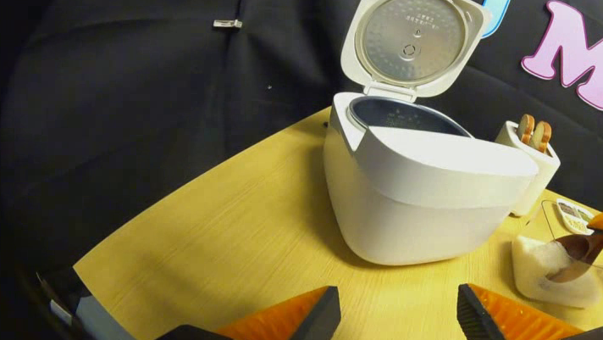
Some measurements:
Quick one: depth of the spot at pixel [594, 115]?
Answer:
Around 42.4 centimeters.
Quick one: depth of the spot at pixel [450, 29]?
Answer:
Around 35.4 centimeters.
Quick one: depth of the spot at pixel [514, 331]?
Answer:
Around 6.7 centimeters.
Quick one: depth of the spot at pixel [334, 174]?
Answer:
Around 35.5 centimeters.
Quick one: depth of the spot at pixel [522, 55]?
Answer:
Around 49.1 centimeters.
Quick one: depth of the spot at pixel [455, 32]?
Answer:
Around 35.6 centimeters.
